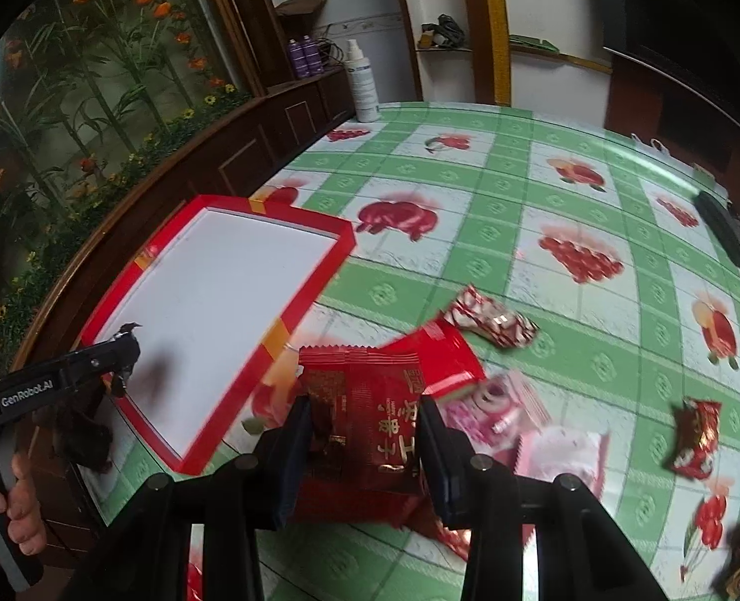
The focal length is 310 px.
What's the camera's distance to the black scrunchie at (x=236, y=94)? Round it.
no black scrunchie in view

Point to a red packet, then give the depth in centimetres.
(x=367, y=410), 10 cm

